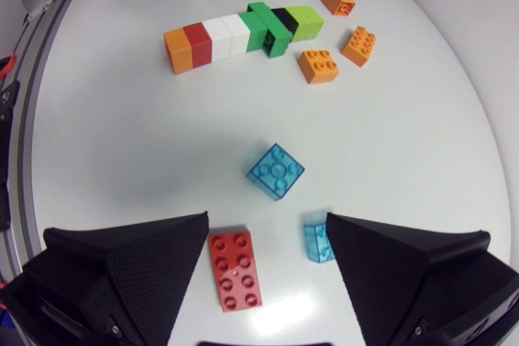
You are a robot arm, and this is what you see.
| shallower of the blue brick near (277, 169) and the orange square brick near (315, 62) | the blue brick |
